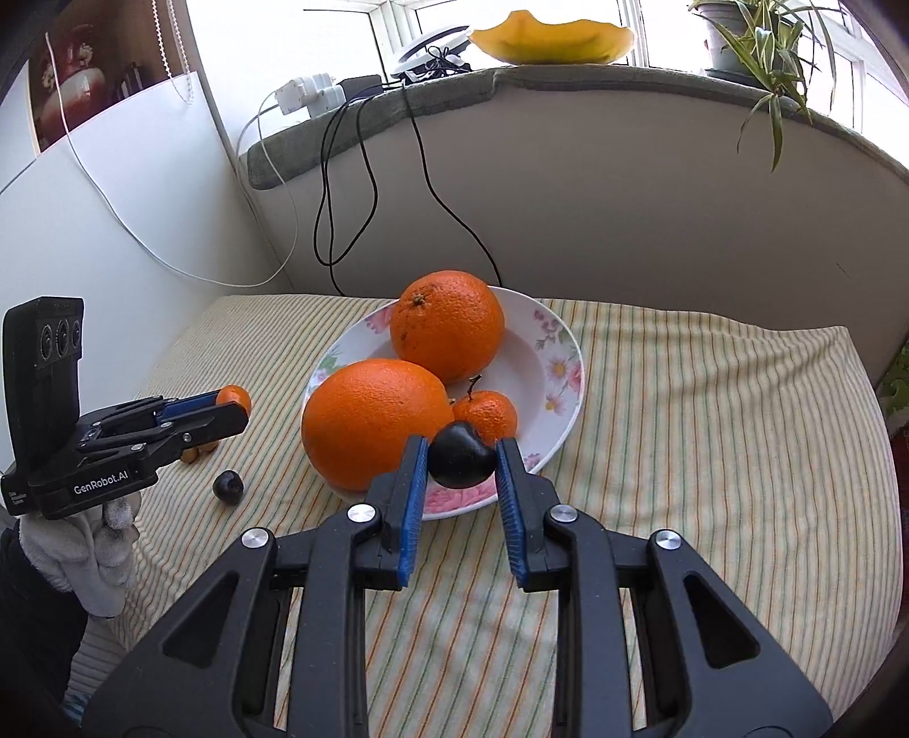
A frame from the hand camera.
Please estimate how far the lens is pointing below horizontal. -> 46 deg
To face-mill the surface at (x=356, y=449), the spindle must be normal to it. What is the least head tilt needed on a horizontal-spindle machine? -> 33 deg
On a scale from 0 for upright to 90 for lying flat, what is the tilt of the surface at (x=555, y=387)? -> 57 deg
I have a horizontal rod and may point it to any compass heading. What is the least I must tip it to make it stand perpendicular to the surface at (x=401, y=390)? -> 57 deg
